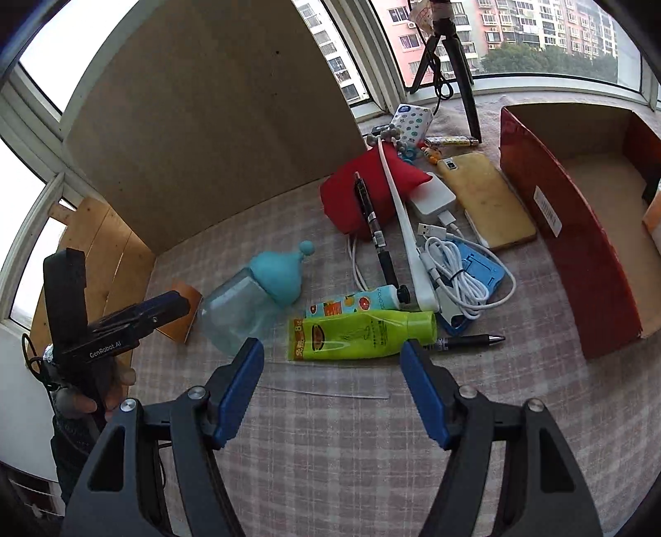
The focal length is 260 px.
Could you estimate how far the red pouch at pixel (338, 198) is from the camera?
28.4 centimetres

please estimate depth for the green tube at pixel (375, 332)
21.1 centimetres

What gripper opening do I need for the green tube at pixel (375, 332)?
4.1 centimetres

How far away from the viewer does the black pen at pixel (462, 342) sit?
18.9 centimetres

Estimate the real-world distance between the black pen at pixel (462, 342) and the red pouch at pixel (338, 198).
20.1 centimetres

